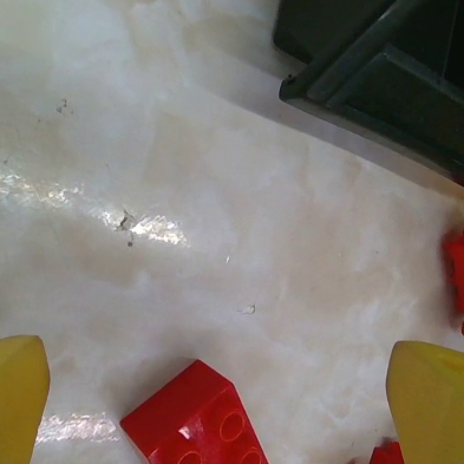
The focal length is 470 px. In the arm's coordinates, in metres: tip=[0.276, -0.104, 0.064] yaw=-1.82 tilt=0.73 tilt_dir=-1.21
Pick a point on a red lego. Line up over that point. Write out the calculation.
Red lego: at (191, 427)
Spot straight below the gripper: (114, 301)
Offset right in the picture ≈ 0.014 m
Offset up in the picture ≈ -0.035 m
Picture right, in the arm's axes = (cos(yaw), sin(yaw)) = (cos(-1.82), sin(-1.82)) = (-0.247, -0.969)
Picture up, in the arm's axes = (-sin(yaw), cos(yaw)) = (0.969, -0.247)
Move = offset right × picture right + offset up × picture up = 0.014 × (-0.247, -0.969) + (-0.035) × (0.969, -0.247) = (-0.037, -0.005) m
New position = tip + move = (0.276, -0.104) + (-0.037, -0.005) = (0.239, -0.109) m
Distance to move = √((-0.037)² + (-0.005)²) = 0.037 m
Lined up already (within 0.02 m)? 0.037 ≥ 0.02, so no
